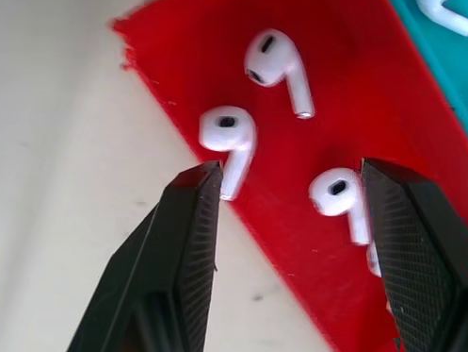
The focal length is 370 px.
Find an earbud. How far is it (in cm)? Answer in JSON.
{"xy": [274, 60], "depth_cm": 15.0}
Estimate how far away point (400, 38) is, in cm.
14.5
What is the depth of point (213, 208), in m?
0.09
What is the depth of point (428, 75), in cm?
14.5
